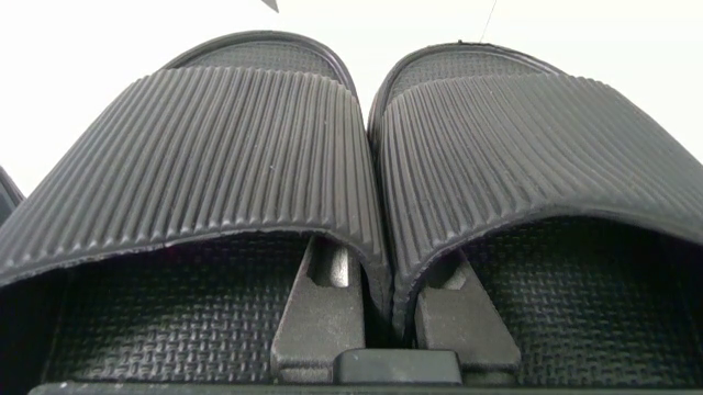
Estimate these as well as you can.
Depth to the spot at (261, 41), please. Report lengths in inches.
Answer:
Depth: 7 inches.
